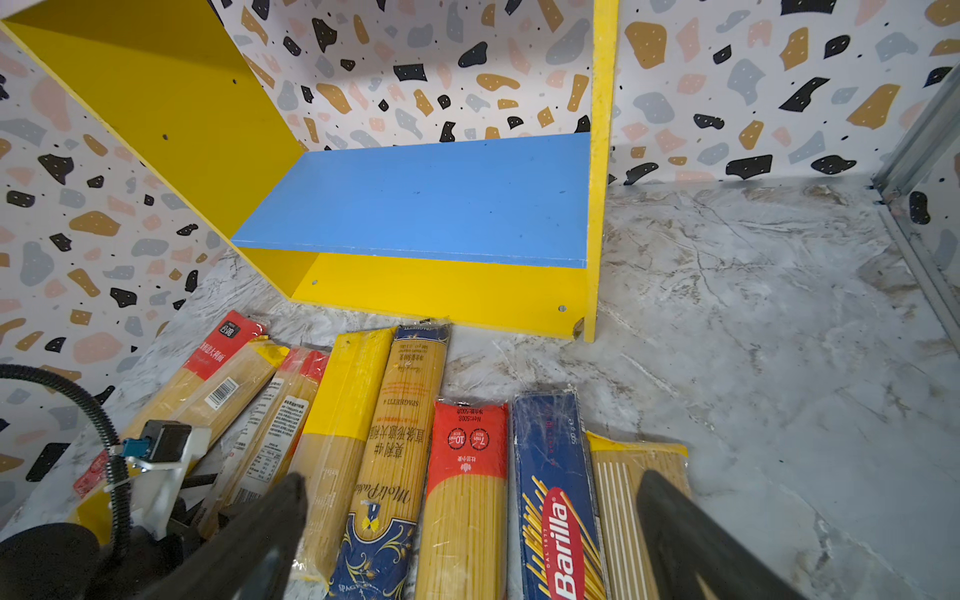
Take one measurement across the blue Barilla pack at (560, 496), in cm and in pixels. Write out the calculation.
Actual size ~ 6.8 cm
Edge pixels: (517, 499), (593, 494)
Size in the image = sqrt((593 - 517)**2 + (499 - 494)**2) = 76 px
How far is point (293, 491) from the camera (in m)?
0.087
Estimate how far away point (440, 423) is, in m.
0.375
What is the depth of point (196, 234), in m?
0.751
